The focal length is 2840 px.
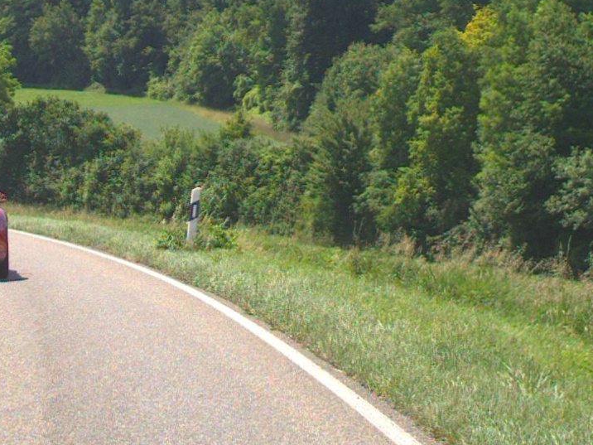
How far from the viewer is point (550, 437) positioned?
546 inches

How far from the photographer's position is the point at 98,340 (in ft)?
72.7

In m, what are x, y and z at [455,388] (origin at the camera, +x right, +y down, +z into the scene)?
(0.92, 0.95, 16.56)

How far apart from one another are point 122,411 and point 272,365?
3699mm

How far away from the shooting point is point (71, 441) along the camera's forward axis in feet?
47.8

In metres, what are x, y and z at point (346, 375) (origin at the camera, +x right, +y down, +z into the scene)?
(0.33, 1.02, 18.98)

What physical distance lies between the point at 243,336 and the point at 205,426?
731 cm

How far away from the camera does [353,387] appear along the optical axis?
1810 cm

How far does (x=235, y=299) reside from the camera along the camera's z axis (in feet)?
92.0

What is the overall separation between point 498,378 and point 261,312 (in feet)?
27.6

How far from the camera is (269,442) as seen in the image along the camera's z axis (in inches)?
583

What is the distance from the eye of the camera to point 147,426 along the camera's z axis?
50.8 feet

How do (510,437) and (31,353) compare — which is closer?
(510,437)

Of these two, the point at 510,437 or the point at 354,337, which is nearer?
the point at 510,437

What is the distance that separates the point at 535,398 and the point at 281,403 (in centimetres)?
186

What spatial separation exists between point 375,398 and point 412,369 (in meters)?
0.91

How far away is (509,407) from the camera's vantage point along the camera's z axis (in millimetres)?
15045

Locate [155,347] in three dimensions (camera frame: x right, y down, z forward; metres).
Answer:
(-1.06, 0.93, 21.29)

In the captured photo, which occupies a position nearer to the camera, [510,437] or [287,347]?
[510,437]

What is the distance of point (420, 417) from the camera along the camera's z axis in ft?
53.0

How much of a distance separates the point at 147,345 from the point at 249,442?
7056 millimetres
